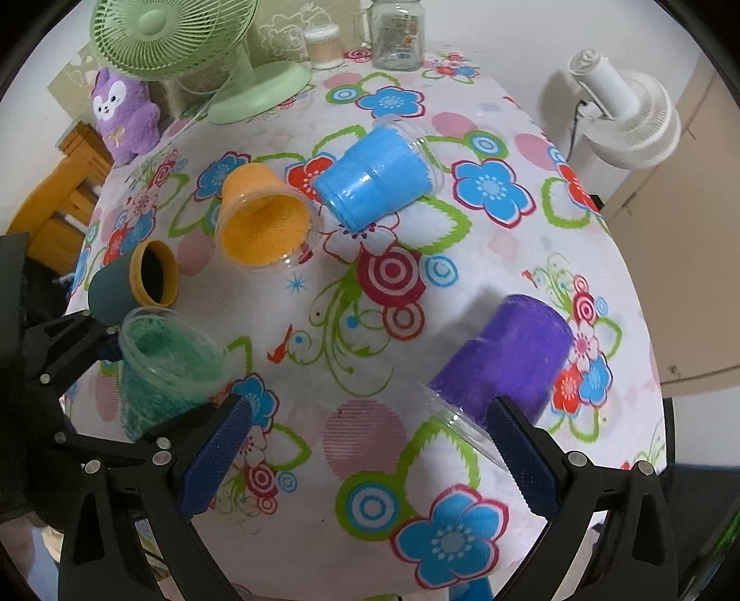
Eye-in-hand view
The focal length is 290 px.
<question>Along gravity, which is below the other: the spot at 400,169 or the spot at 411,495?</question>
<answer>spot at 411,495</answer>
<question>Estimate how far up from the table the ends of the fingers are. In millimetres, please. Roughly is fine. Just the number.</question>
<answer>63</answer>
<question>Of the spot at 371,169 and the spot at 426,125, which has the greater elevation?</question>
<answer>spot at 371,169</answer>
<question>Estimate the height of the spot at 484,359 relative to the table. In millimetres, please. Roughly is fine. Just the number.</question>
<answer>53</answer>
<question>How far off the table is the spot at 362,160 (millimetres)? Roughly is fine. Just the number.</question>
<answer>59</answer>
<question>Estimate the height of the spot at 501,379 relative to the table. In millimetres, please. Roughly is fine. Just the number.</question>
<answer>57</answer>
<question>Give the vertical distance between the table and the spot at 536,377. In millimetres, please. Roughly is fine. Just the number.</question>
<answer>56</answer>
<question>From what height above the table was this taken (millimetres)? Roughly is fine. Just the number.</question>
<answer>197</answer>
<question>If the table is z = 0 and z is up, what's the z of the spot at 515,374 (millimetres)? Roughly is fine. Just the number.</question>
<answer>57</answer>
